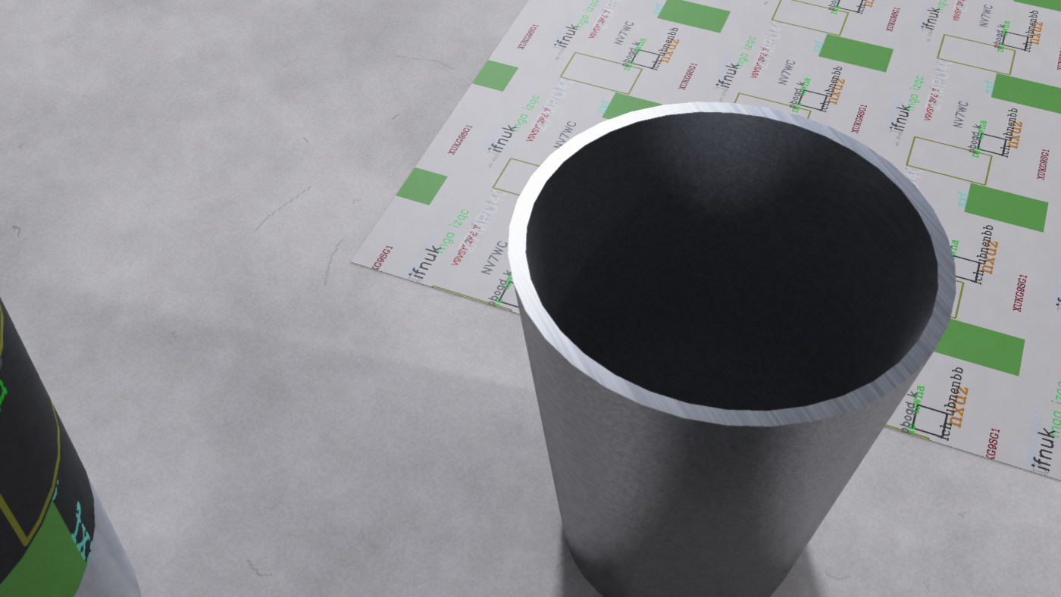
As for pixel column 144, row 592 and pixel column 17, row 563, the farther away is pixel column 144, row 592.
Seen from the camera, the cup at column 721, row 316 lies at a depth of 10.7 inches.
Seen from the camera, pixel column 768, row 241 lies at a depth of 10.1 inches.
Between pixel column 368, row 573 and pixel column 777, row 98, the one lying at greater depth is pixel column 777, row 98.
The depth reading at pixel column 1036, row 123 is 14.9 inches.
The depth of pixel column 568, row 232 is 9.5 inches.
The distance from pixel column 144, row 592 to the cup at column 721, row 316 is 5.6 inches.
